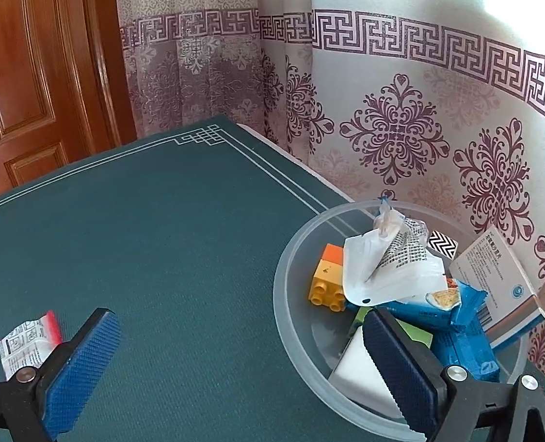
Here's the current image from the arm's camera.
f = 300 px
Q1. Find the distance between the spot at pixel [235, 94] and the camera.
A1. Around 0.509 metres.

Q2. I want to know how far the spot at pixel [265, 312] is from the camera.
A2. That's 0.229 metres.

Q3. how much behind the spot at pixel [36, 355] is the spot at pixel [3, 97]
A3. I'd say 0.333 metres.

